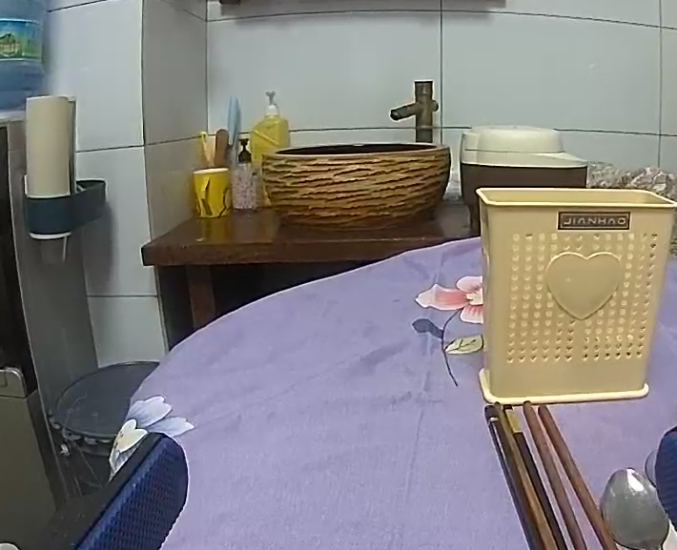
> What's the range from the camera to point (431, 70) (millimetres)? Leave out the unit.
1342
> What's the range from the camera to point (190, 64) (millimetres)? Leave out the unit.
1265
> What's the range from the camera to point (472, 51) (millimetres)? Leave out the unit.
1322
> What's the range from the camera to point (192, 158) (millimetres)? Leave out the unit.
1305
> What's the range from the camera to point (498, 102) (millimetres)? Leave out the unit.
1349
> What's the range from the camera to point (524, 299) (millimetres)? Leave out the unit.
388
